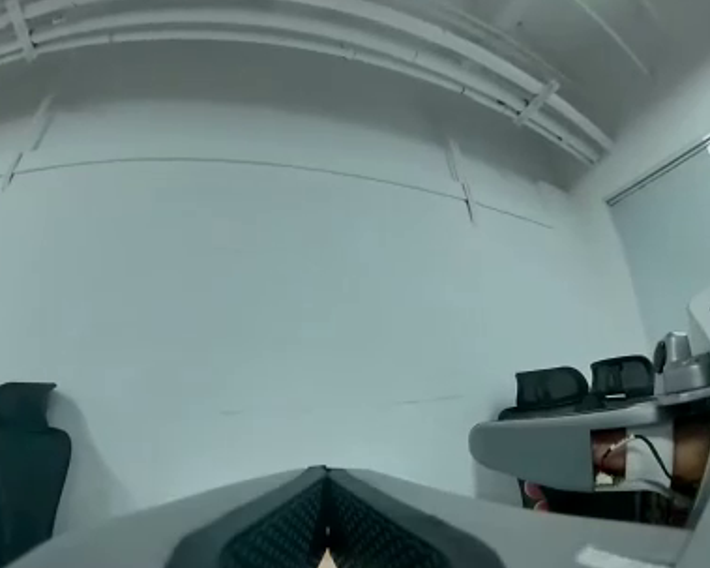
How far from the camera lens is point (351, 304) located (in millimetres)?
1136

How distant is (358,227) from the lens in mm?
1303

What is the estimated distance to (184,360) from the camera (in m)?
0.838

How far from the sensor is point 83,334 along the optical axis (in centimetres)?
73.9

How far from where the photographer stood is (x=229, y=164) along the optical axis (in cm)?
121.2

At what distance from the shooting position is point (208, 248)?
102.6 centimetres

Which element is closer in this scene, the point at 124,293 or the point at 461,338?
the point at 124,293

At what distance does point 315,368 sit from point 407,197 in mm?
1010

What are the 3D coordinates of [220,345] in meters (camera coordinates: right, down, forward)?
(-0.471, 0.207, 0.902)

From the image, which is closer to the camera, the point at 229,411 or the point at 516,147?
the point at 229,411

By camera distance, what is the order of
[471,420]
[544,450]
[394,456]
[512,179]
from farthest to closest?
[512,179] → [471,420] → [394,456] → [544,450]

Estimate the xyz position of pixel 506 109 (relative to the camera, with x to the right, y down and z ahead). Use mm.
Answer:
(997, -1173, 1665)

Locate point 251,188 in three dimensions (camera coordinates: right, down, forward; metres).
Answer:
(-0.448, -0.434, 1.200)

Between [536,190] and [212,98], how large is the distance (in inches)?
93.39

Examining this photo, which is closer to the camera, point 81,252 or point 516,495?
point 81,252

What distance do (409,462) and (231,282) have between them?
983mm

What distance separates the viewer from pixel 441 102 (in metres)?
2.105

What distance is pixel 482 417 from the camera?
3.764 ft

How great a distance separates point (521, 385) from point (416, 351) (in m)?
0.485

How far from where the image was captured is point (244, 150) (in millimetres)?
1270

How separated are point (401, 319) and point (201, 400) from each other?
2.767 ft

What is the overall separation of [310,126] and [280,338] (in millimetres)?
1173

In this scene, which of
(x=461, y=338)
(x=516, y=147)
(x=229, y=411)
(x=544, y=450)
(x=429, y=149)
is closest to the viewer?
(x=544, y=450)
